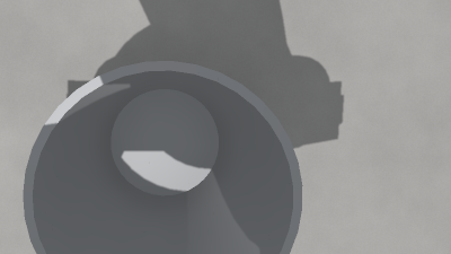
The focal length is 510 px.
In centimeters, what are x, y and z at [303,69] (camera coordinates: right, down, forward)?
(4.0, -3.0, 27.3)

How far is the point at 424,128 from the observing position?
0.934ft

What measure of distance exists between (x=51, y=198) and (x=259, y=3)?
0.487 ft

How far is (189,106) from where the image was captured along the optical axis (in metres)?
0.27

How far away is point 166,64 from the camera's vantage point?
0.16 meters

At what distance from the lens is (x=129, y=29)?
26.0 cm

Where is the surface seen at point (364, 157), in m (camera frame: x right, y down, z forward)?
(0.074, 0.016, 0.283)

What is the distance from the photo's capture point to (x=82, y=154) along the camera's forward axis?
209 millimetres

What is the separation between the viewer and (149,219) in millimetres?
240

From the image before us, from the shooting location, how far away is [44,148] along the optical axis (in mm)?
158

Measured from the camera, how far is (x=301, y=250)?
0.29m
